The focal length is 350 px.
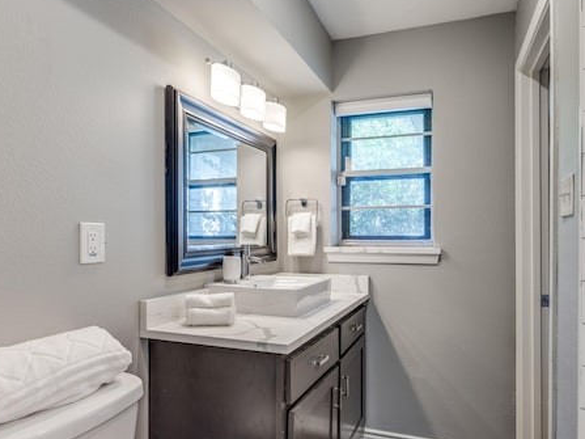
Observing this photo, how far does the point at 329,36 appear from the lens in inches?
82.9

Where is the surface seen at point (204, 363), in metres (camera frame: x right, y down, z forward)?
(-0.28, 0.48, 1.20)

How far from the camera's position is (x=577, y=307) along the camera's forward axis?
778 millimetres

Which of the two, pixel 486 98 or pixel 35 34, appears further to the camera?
pixel 486 98

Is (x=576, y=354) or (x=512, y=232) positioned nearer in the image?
(x=576, y=354)

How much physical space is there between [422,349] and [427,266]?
1.48 feet

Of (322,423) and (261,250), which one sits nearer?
(322,423)

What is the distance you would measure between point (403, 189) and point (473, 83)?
0.66m

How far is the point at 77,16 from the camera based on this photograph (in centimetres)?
115

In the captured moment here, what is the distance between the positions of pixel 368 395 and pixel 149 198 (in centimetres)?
154

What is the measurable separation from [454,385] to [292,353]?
1.15 meters

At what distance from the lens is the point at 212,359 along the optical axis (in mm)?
1183

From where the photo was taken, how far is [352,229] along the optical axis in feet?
7.14

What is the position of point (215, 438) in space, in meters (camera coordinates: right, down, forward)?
(-0.25, 0.72, 1.16)

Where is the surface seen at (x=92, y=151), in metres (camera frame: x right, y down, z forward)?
(-0.59, -0.20, 1.17)

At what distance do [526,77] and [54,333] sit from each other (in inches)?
81.5

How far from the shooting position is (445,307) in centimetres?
177

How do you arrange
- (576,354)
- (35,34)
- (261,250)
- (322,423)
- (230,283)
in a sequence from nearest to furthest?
1. (576,354)
2. (35,34)
3. (322,423)
4. (230,283)
5. (261,250)

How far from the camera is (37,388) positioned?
0.83 metres

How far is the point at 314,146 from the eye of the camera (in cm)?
214

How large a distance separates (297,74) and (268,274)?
110cm

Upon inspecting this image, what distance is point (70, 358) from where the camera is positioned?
917 millimetres

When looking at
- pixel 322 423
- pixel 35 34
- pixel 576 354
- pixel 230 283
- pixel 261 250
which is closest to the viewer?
pixel 576 354
